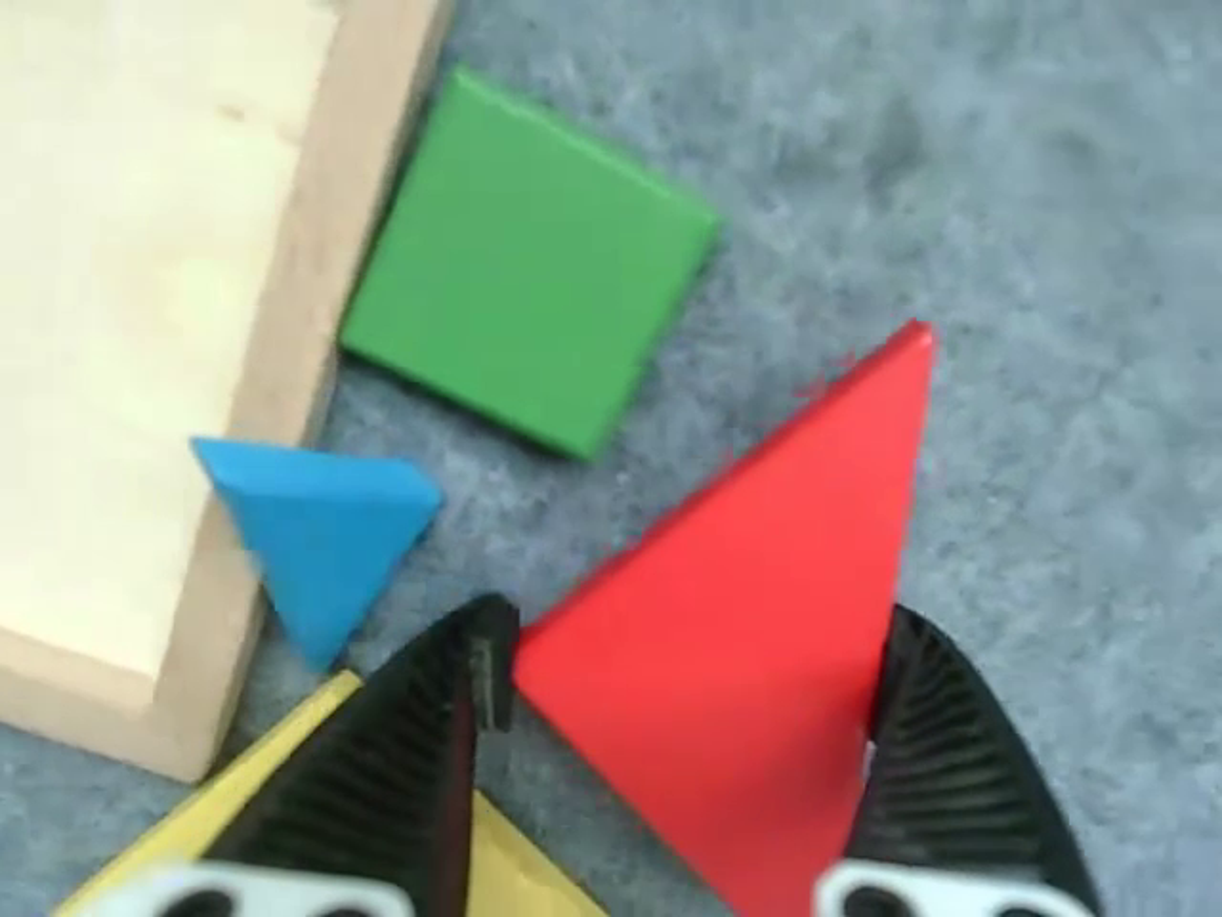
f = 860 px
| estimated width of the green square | 0.03 meters. |
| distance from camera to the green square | 0.10 meters. |
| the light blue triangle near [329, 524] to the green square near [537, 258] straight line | 0.04 meters. |
